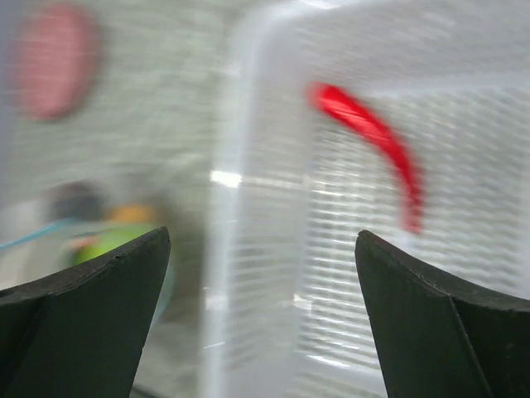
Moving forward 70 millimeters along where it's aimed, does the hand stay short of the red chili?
Yes
